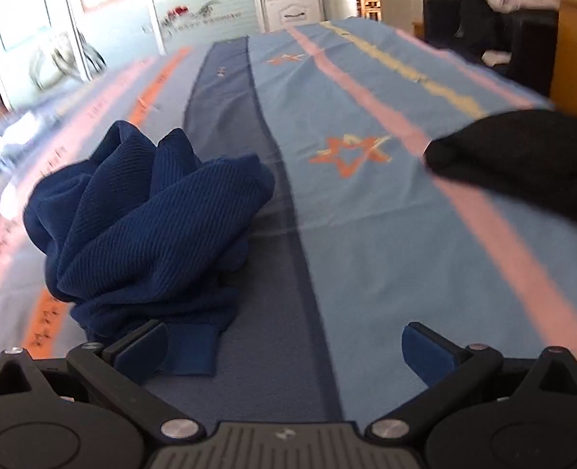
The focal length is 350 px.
The black garment at (541,167) vs the navy sweater at (147,225), which is nearer the lens? Return JSON. -> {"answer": "navy sweater"}
what is distance of the spot at pixel (209,157) to the camera
(Unit: centimeters) Return JSON. -> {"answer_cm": 52.2}
Which object lies further away from the lens, the spot at pixel (446,306) or the spot at pixel (512,35)? Return JSON. -> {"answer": "spot at pixel (512,35)"}
distance from camera to the spot at pixel (203,22)? (Unit: centimeters) Return JSON. -> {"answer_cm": 201.8}
Quick check: how far is the navy sweater at (147,225) from the black garment at (541,167)? (Unit: centimeters) Return JSON. -> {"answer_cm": 40.8}
how far past the spot at pixel (64,328) is the spot at pixel (130,87), depth-wise
(Unit: centimeters) Return JSON. -> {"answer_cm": 71.7}
What distance separates the spot at pixel (75,332) from the camera? (Unit: centimeters) Return JSON. -> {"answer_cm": 29.5}
